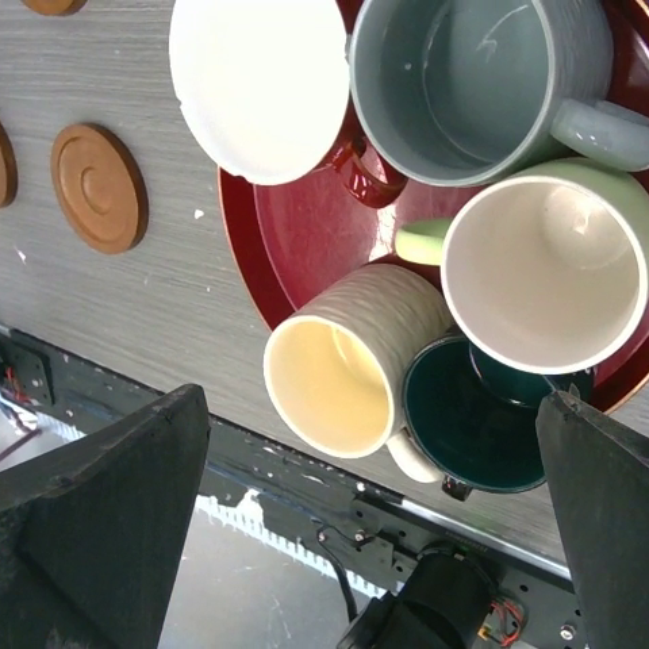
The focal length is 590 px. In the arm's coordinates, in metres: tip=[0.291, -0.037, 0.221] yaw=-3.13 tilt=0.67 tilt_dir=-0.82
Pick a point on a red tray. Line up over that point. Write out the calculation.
Red tray: at (304, 235)
Going straight down, the gripper lands at: (539, 251)
Error right in the image ≈ -0.175 m
Error up in the image ≈ -0.021 m (measured parallel to the ground, though from here the point appears above the landing spot)
Image right, in the arm's axes = (cos(yaw), sin(yaw)) = (cos(-3.13), sin(-3.13)) = (-1.000, -0.012)
Image up, in the arm's axes = (-sin(yaw), cos(yaw)) = (0.012, -1.000)
Move = error right × image right + error up × image up = -0.175 × (-1.000, -0.012) + (-0.021) × (0.012, -1.000) = (0.175, 0.023) m
Goal = tip + move = (0.291, -0.037) + (0.175, 0.023) = (0.466, -0.014) m
Distance to move = √(0.175² + 0.023²) = 0.177 m
Already lined up (within 0.02 m)? 0.177 ≥ 0.02, so no
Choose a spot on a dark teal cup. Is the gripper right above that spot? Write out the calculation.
Dark teal cup: at (472, 399)
Going straight down, the gripper lands at: (539, 251)
Error right in the image ≈ -0.035 m
Error up in the image ≈ -0.100 m
Image right, in the arm's axes = (cos(yaw), sin(yaw)) = (cos(-3.13), sin(-3.13)) = (-1.000, -0.012)
Image up, in the arm's axes = (-sin(yaw), cos(yaw)) = (0.012, -1.000)
Move = error right × image right + error up × image up = -0.035 × (-1.000, -0.012) + (-0.100) × (0.012, -1.000) = (0.034, 0.100) m
Goal = tip + move = (0.291, -0.037) + (0.034, 0.100) = (0.325, 0.063) m
Distance to move = √(0.034² + 0.100²) = 0.106 m
Lined up (within 0.02 m)? 0.106 ≥ 0.02, so no
